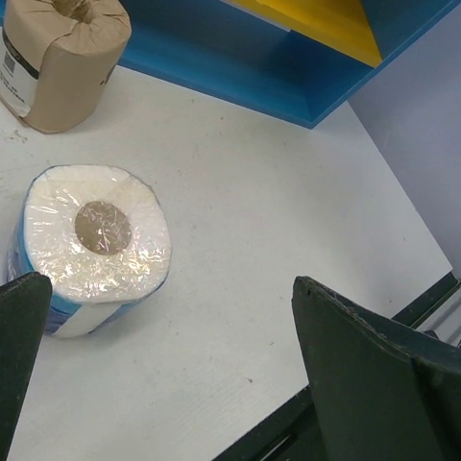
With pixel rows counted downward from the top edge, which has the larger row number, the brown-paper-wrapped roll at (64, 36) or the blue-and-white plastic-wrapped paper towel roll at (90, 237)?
the blue-and-white plastic-wrapped paper towel roll
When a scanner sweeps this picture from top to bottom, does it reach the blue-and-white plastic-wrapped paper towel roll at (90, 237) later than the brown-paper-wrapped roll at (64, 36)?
yes
